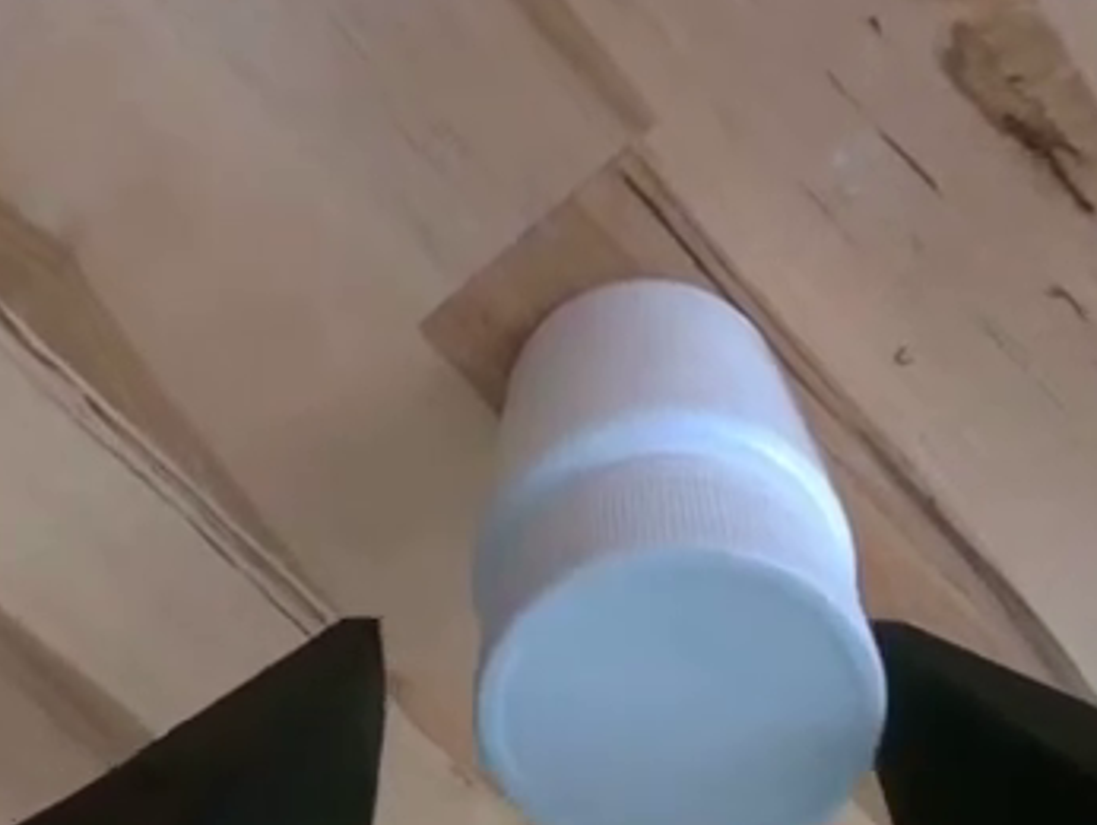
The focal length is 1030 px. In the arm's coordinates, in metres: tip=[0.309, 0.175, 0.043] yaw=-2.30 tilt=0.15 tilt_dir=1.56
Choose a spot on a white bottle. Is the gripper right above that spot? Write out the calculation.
White bottle: pixel (667, 594)
Spot straight below the gripper: (637, 656)
Offset right in the image ≈ 0.003 m
Offset up in the image ≈ 0.020 m
Image right, in the arm's axes = (cos(yaw), sin(yaw)) = (cos(-2.30), sin(-2.30)) = (-0.666, -0.746)
Image up, in the arm's axes = (-sin(yaw), cos(yaw)) = (0.746, -0.666)
Move = offset right * image right + offset up * image up = 0.003 * (-0.666, -0.746) + 0.020 * (0.746, -0.666) = (0.013, -0.016) m
Goal = tip + move = (0.309, 0.175) + (0.013, -0.016) = (0.322, 0.159) m
Distance to move = sqrt(0.013^2 + (-0.016)^2) = 0.021 m
Lined up (within 0.02 m)? 0.021 >= 0.02, so no
